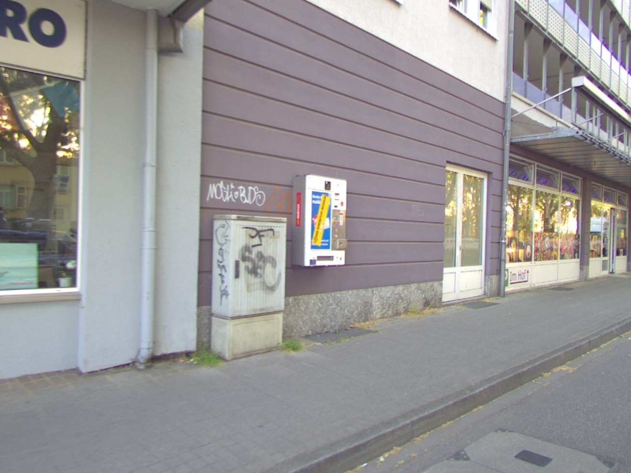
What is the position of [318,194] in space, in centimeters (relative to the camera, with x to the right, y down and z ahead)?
(3, -47, 566)

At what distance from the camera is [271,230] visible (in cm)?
502

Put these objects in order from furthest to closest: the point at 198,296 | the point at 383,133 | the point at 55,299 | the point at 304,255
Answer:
the point at 383,133 > the point at 304,255 > the point at 198,296 > the point at 55,299

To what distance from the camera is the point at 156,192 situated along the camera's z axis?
173 inches

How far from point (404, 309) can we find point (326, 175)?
283 centimetres

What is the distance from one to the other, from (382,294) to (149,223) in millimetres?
3909

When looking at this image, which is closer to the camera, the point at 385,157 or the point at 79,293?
the point at 79,293

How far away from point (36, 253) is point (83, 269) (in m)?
0.81

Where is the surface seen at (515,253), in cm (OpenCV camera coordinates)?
(444, 36, 1109)

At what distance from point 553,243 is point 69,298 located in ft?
39.8

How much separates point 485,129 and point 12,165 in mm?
9007

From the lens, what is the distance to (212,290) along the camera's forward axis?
4852 mm

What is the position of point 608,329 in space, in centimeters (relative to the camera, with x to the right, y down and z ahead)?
(433, 133, 743)

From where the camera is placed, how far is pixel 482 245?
32.4ft

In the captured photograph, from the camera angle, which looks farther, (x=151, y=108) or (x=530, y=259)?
(x=530, y=259)

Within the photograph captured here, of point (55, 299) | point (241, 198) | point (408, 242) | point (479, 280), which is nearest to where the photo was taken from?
point (55, 299)

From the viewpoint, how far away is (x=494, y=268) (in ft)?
32.8

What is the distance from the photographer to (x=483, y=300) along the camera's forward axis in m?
9.28

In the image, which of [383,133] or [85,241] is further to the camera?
[383,133]

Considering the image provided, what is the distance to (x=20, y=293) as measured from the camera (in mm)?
3868

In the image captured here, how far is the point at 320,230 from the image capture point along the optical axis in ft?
18.7

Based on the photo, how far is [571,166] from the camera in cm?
1355

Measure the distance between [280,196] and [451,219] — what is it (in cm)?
442
